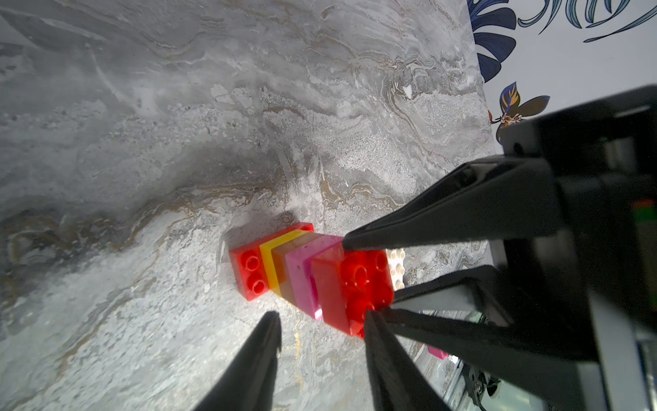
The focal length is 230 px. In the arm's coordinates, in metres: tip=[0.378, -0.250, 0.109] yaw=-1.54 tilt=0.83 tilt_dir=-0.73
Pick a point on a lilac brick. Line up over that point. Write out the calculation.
Lilac brick: pixel (297, 259)
Where the gripper would land: (255, 284)
Error right in the picture ≈ 0.009 m
Error up in the picture ≈ 0.020 m
Picture right, in the arm's axes = (cos(yaw), sin(yaw)) = (cos(-1.54), sin(-1.54)) = (0.031, -1.000)
Picture up, in the arm's axes = (-sin(yaw), cos(yaw)) = (1.000, 0.031)
Move = error right × picture right + error up × picture up = 0.009 × (0.031, -1.000) + 0.020 × (1.000, 0.031) = (0.020, -0.008) m
Goal = tip + move = (0.378, -0.250) + (0.020, -0.008) = (0.398, -0.258) m
Distance to move = √(0.020² + (-0.008)²) = 0.022 m
Lined up before the move (within 0.02 m)? 0.022 ≥ 0.02, so no
